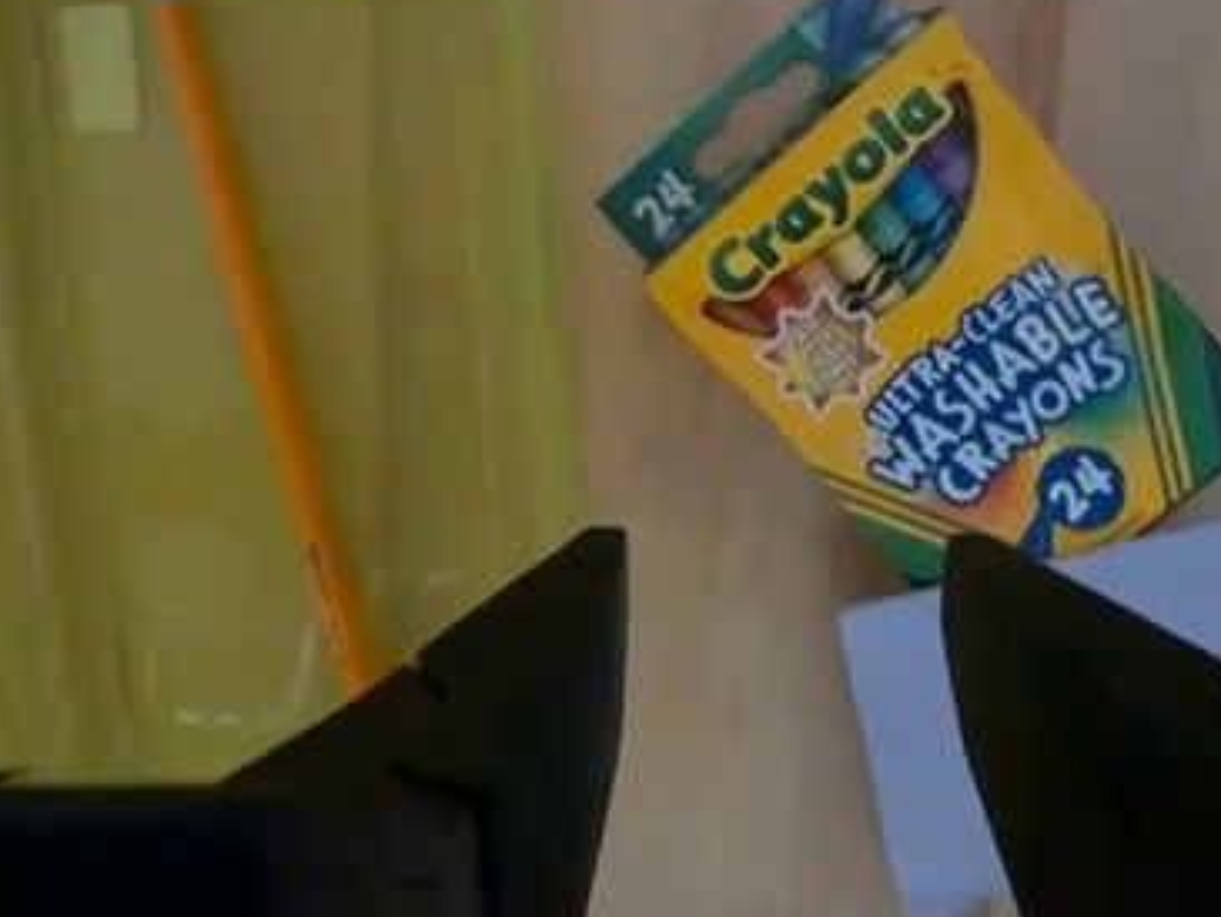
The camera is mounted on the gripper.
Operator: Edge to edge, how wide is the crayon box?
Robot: 6.8cm
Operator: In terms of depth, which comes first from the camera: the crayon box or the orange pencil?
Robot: the crayon box
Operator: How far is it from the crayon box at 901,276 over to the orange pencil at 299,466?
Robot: 12.9cm
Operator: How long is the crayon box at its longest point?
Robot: 11.6cm
